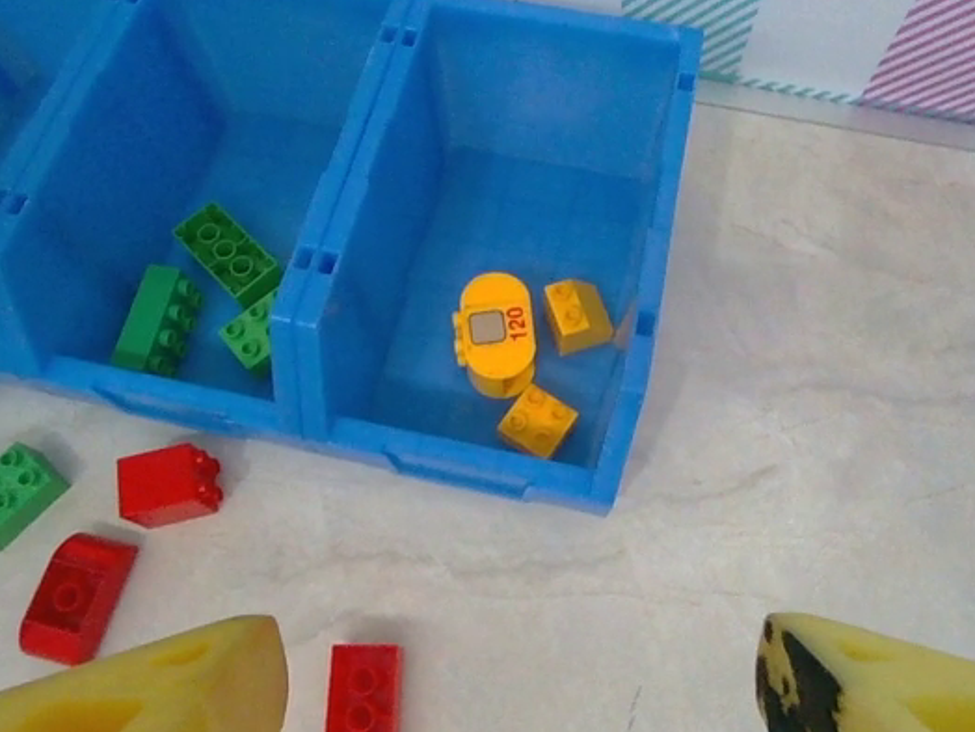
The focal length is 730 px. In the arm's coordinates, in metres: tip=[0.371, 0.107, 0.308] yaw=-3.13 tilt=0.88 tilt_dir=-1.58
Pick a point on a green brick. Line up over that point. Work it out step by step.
Green brick: at (246, 336)
Where the gripper would land: (506, 690)
Offset right in the picture ≈ -0.144 m
Offset up in the picture ≈ 0.185 m
Picture right, in the arm's axes = (cos(yaw), sin(yaw)) = (cos(-3.13), sin(-3.13)) = (-1.000, -0.012)
Picture up, in the arm's axes = (-sin(yaw), cos(yaw)) = (0.012, -1.000)
Move = offset right · picture right + offset up · picture up = -0.144 · (-1.000, -0.012) + 0.185 · (0.012, -1.000) = (0.146, -0.183) m
Goal = tip + move = (0.371, 0.107) + (0.146, -0.183) = (0.517, -0.076) m
Length of the move = √(0.146² + (-0.183)²) = 0.234 m
Already lined up (within 0.02 m)? 0.234 ≥ 0.02, so no
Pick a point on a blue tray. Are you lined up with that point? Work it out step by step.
Blue tray: at (408, 142)
Where the gripper would land: (506, 690)
Offset right in the picture ≈ -0.050 m
Offset up in the picture ≈ 0.266 m
Picture right, in the arm's axes = (cos(yaw), sin(yaw)) = (cos(-3.13), sin(-3.13)) = (-1.000, -0.012)
Picture up, in the arm's axes = (-sin(yaw), cos(yaw)) = (0.012, -1.000)
Move = offset right · picture right + offset up · picture up = -0.050 · (-1.000, -0.012) + 0.266 · (0.012, -1.000) = (0.053, -0.265) m
Goal = tip + move = (0.371, 0.107) + (0.053, -0.265) = (0.424, -0.158) m
Length of the move = √(0.053² + (-0.265)²) = 0.270 m
Lined up (within 0.02 m)? 0.270 ≥ 0.02, so no
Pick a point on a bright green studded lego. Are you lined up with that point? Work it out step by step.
Bright green studded lego: at (19, 485)
Where the gripper would land: (506, 690)
Offset right in the picture ≈ -0.255 m
Offset up in the picture ≈ 0.101 m
Picture right, in the arm's axes = (cos(yaw), sin(yaw)) = (cos(-3.13), sin(-3.13)) = (-1.000, -0.012)
Picture up, in the arm's axes = (-sin(yaw), cos(yaw)) = (0.012, -1.000)
Move = offset right · picture right + offset up · picture up = -0.255 · (-1.000, -0.012) + 0.101 · (0.012, -1.000) = (0.256, -0.098) m
Goal = tip + move = (0.371, 0.107) + (0.256, -0.098) = (0.627, 0.009) m
Length of the move = √(0.256² + (-0.098)²) = 0.274 m
Lined up (within 0.02 m)? 0.274 ≥ 0.02, so no
